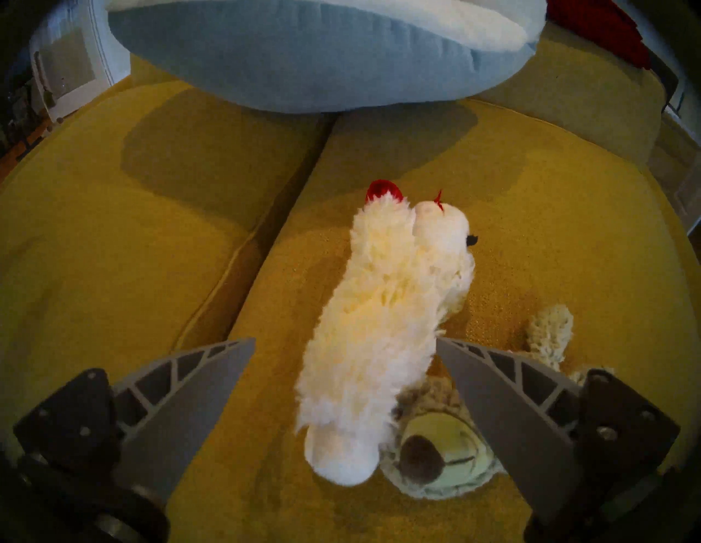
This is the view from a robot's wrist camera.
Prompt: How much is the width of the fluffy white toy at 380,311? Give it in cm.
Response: 5.7 centimeters

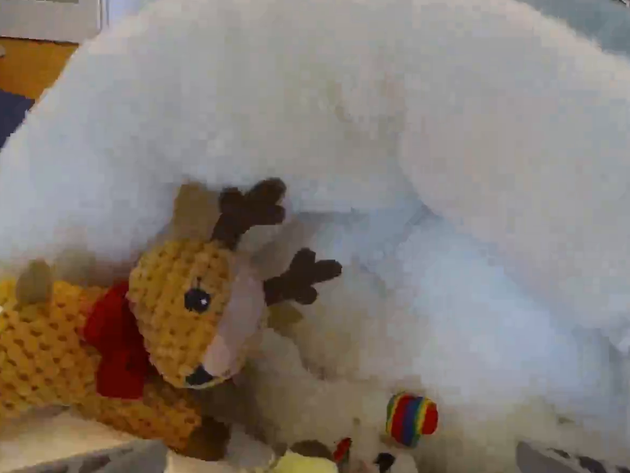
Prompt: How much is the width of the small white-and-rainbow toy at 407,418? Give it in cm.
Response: 3.2 centimeters

